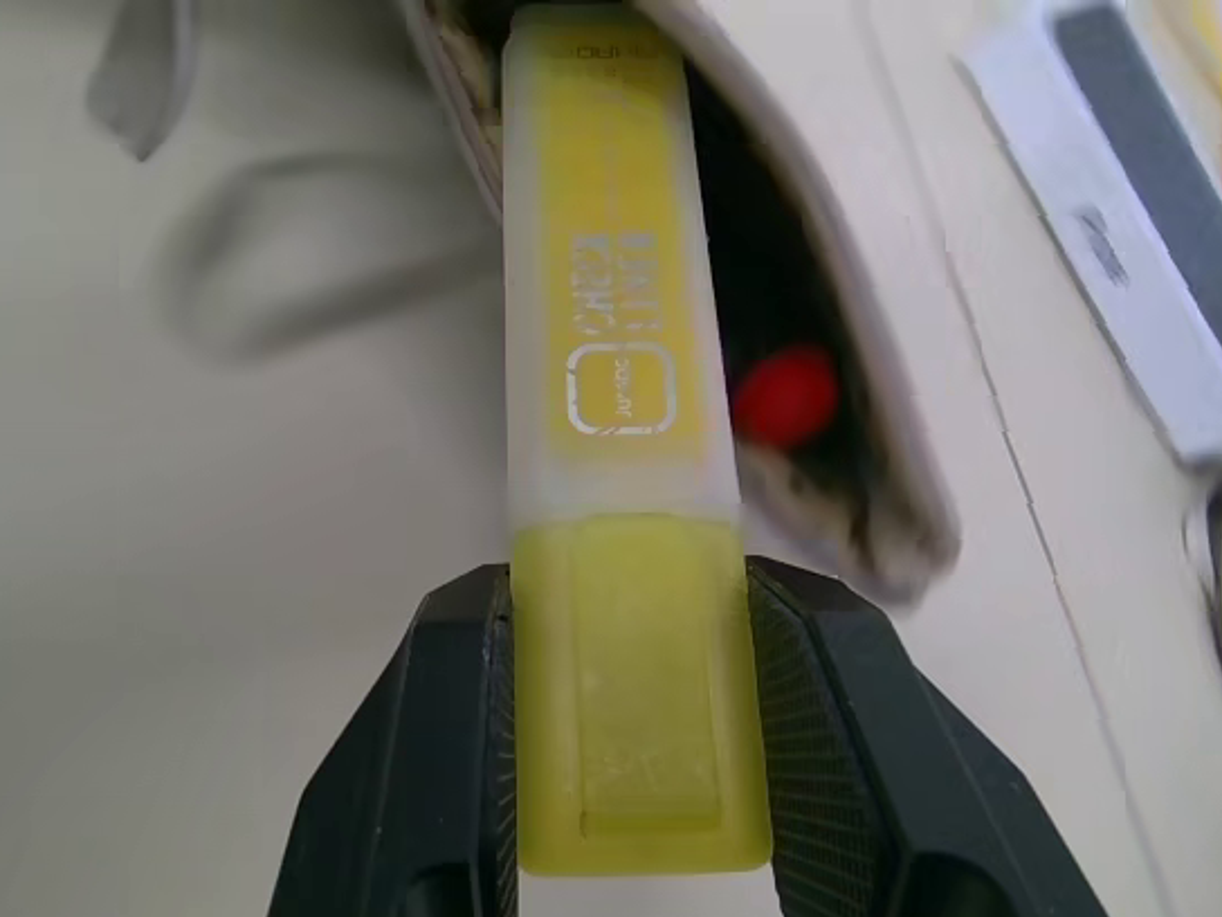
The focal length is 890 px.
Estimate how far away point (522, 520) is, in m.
0.094
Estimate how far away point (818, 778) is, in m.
0.068
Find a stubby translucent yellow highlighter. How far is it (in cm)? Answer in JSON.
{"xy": [636, 718], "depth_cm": 8.4}
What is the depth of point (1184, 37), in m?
0.441
